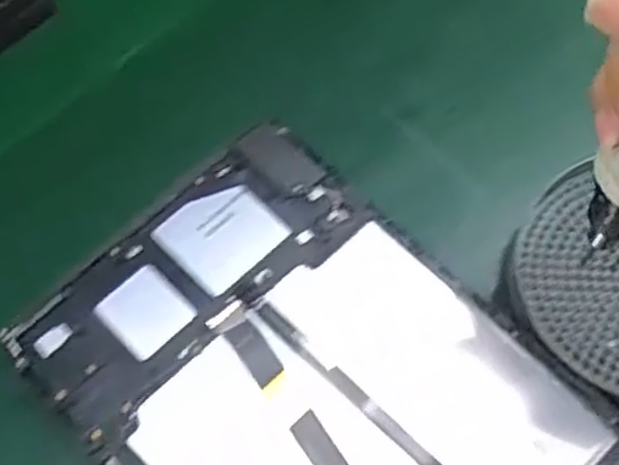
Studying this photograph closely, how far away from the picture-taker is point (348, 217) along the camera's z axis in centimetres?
32.1

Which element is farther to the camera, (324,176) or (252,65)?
(252,65)

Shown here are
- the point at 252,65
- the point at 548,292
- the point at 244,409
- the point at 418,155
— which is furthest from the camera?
the point at 252,65

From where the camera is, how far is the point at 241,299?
0.306m

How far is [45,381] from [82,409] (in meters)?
0.019

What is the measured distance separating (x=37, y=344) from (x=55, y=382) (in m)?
0.018

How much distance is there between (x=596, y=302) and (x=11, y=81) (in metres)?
0.315

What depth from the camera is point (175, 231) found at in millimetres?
321

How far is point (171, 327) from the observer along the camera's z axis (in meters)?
0.303

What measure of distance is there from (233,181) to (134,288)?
0.062m

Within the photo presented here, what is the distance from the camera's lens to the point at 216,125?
1.362 ft

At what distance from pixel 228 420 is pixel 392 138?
6.15 inches

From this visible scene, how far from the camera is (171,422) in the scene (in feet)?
0.929

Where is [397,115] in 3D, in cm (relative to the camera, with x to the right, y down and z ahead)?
(4.2, -5.4, 37.2)

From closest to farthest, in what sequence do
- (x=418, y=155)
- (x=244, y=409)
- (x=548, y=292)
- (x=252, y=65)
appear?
(x=244, y=409), (x=548, y=292), (x=418, y=155), (x=252, y=65)

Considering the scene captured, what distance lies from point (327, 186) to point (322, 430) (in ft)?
0.341

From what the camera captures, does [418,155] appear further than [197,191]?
Yes

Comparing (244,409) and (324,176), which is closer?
(244,409)

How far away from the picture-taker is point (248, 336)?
0.987 feet

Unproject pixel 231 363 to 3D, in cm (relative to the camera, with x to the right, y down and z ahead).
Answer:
(-3.1, 5.1, 29.5)

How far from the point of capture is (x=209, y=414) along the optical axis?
285 millimetres

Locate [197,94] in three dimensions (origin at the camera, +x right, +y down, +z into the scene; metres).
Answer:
(-0.060, -0.072, 0.425)

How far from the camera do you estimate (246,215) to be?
323 millimetres
